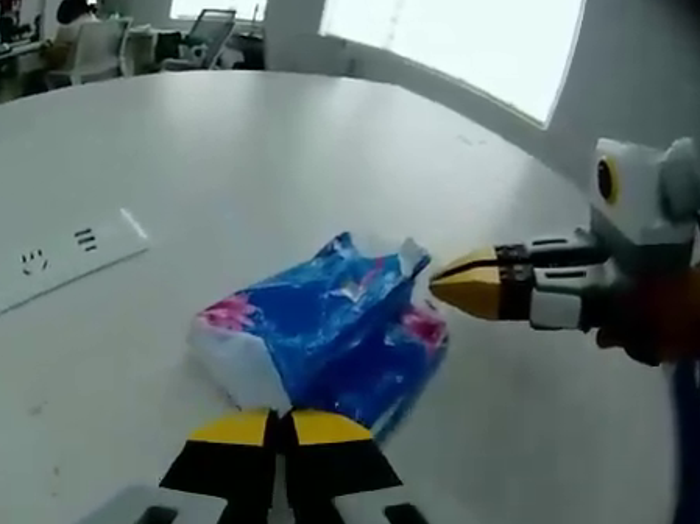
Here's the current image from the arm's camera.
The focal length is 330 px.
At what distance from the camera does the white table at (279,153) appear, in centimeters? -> It's roughly 34.7cm from the lens.
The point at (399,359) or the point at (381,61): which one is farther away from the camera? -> The point at (381,61) is further.
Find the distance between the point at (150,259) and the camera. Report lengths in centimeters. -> The camera is 18.9cm from the point at (150,259).
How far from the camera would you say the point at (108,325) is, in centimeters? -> Roughly 14.5cm from the viewpoint.
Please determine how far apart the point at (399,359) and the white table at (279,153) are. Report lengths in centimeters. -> My estimate is 28.0cm.
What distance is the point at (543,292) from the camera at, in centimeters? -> Close to 15.1cm.
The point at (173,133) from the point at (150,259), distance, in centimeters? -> Around 22.5cm.
